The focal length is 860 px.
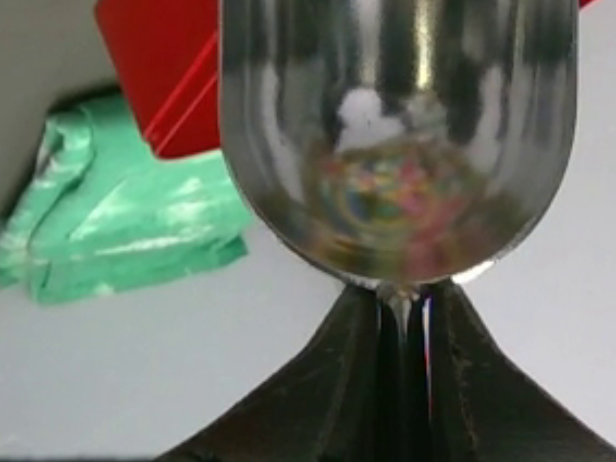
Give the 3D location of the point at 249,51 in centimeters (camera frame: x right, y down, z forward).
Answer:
(-0.8, -2.5, 11.7)

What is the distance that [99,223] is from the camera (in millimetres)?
537

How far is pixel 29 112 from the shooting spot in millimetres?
414

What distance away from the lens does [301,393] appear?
0.096 meters

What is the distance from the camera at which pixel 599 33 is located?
19.80 inches

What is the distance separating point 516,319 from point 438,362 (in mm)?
542

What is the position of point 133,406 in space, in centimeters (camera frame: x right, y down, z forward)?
(-12.3, 12.5, 64.7)

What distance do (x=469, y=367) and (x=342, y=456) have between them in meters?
0.025

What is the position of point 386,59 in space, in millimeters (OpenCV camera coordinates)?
(11, -23, 112)

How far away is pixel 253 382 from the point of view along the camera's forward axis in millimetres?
694

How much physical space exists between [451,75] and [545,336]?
52.9 centimetres

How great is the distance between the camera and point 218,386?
2.229 ft

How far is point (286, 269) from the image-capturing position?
2.405 feet

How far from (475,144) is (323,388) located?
0.134 ft

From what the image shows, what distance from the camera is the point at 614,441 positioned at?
1.906 feet

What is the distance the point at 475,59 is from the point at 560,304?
507mm

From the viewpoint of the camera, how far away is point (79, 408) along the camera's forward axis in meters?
0.630
